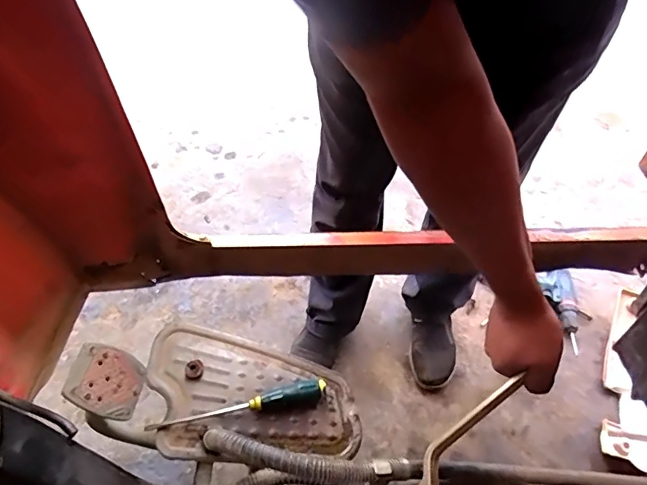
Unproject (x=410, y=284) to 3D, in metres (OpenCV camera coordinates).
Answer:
(0.205, 0.099, 1.119)

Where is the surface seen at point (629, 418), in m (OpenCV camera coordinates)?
(0.630, 0.363, 0.977)

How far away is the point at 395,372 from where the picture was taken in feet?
3.460

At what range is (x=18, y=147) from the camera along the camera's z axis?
0.603 m

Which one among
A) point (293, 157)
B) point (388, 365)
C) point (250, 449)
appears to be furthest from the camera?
point (293, 157)

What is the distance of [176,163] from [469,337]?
1.060 metres

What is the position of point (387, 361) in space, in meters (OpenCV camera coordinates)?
(0.144, 0.269, 1.073)

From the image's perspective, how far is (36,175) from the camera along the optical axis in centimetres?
63.8

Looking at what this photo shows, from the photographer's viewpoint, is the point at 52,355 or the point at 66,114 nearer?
the point at 66,114

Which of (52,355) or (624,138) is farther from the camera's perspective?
(624,138)

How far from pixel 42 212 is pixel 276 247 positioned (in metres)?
0.334

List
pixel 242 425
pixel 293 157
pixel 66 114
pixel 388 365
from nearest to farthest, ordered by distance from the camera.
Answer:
pixel 66 114
pixel 242 425
pixel 388 365
pixel 293 157

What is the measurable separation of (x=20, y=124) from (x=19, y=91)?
0.204 feet

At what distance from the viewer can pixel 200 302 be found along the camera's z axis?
1.202 meters

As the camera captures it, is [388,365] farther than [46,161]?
Yes

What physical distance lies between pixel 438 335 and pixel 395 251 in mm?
386

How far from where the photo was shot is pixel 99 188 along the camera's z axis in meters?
0.700

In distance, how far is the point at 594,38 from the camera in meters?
0.623

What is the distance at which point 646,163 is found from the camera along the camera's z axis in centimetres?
73.5

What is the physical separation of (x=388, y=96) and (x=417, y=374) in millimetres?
772

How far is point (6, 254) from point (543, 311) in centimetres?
68.0

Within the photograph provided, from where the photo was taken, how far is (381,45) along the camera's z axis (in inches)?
13.70

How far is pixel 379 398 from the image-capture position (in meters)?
1.020
